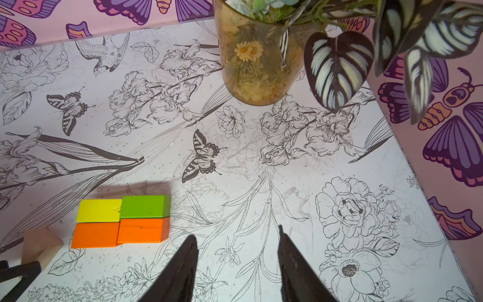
Query: If the orange brick seen at (138, 230) started tipping sideways toward the tan triangle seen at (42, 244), which side of the orange brick seen at (138, 230), left or right as the camera sees it, would need a brace?
Result: Left
Query: If this photo were flipped vertically, top to bottom, would the tan triangle be on the right or left side of the green brick seen at (153, 205)?
Result: Left
Query: To approach the green brick seen at (153, 205) from its side facing toward the gripper, should you come in from the right or left, in the camera's view?
Result: Right
Query: Trimming one side off the image so that the orange brick seen at (138, 230) stays in, which side goes, the right or left?
Result: Right
